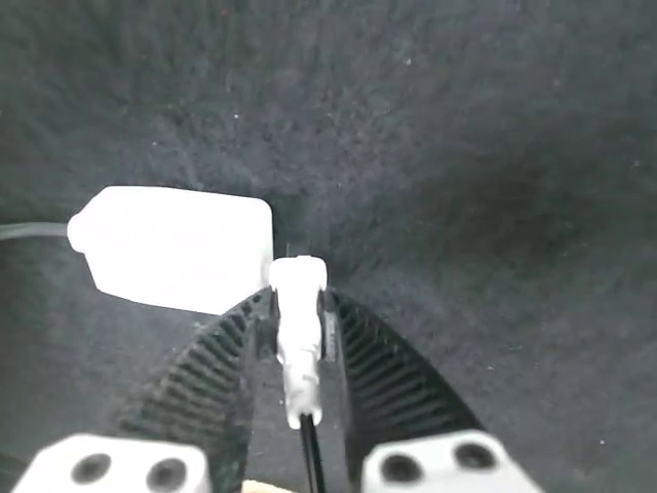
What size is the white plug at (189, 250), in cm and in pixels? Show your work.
Physical size ~ 5.5 cm
Endpoints: (69, 236), (272, 260)
Apparent size = sqrt((272 - 69)**2 + (260 - 236)**2) = 204 px
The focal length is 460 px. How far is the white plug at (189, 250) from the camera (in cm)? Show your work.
Distance from the camera = focal length * physical size / apparent size = 460 * 5.5 / 204 = 12.4 cm
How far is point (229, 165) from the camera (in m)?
0.123
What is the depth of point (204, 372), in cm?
9.7
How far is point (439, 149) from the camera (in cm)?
11.4
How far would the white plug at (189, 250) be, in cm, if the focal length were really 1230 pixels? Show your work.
Distance from the camera = focal length * physical size / apparent size = 1230 * 5.5 / 204 = 33.2 cm
